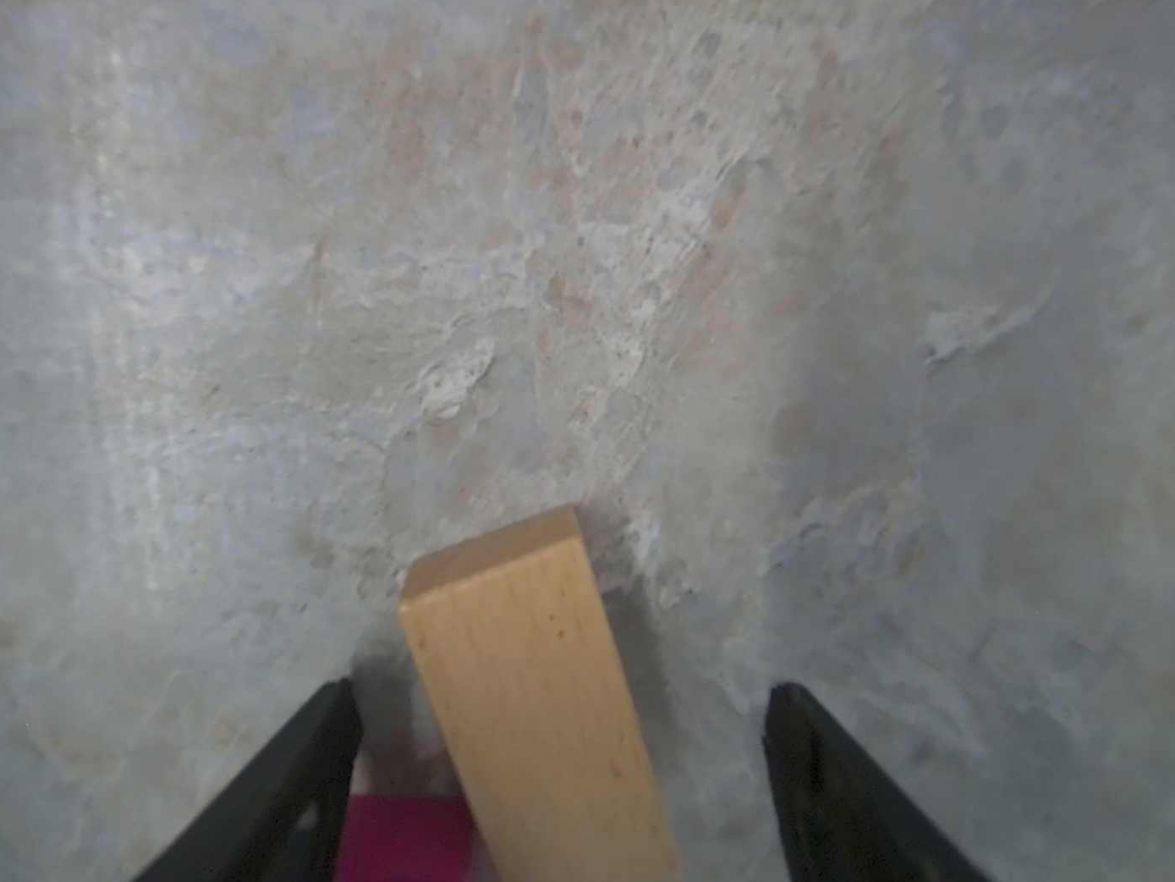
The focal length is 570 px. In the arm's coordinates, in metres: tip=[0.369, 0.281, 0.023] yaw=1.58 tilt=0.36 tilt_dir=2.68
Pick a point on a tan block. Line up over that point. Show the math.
Tan block: at (533, 693)
Where the gripper would land: (575, 717)
Gap right in the image ≈ -0.008 m
Gap up in the image ≈ 0.006 m
Image right, in the arm's axes = (cos(yaw), sin(yaw)) = (cos(1.58), sin(1.58)) = (-0.009, 1.000)
Image up, in the arm's axes = (-sin(yaw), cos(yaw)) = (-1.000, -0.009)
Move = gap right × image right + gap up × image up = -0.008 × (-0.009, 1.000) + 0.006 × (-1.000, -0.009) = (-0.006, -0.008) m
New position = tip + move = (0.369, 0.281) + (-0.006, -0.008) = (0.363, 0.273) m
Length of the move = √((-0.006)² + (-0.008)²) = 0.010 m
Lined up before moving (within 0.02 m)? 0.010 < 0.02, so yes
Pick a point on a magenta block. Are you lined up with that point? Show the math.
Magenta block: at (403, 847)
Where the gripper would land: (575, 717)
Gap right in the image ≈ -0.029 m
Gap up in the image ≈ -0.020 m
Image right, in the arm's axes = (cos(yaw), sin(yaw)) = (cos(1.58), sin(1.58)) = (-0.009, 1.000)
Image up, in the arm's axes = (-sin(yaw), cos(yaw)) = (-1.000, -0.009)
Move = gap right × image right + gap up × image up = -0.029 × (-0.009, 1.000) + (-0.020) × (-1.000, -0.009) = (0.020, -0.029) m
New position = tip + move = (0.369, 0.281) + (0.020, -0.029) = (0.389, 0.252) m
Length of the move = √(0.020² + (-0.029)²) = 0.035 m
Lined up (within 0.02 m)? 0.035 ≥ 0.02, so no
